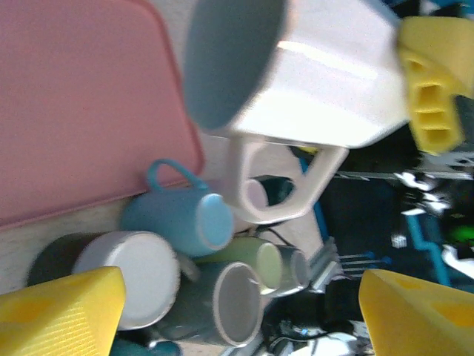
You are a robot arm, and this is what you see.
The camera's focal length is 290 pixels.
Which of right or left would make the claim 'the looped handle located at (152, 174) isn't on the gripper's ___' a lie, judging by the camera view? left
To get farther from the light blue mug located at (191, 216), which way should the gripper slide sideways in the camera's view, left or right? right
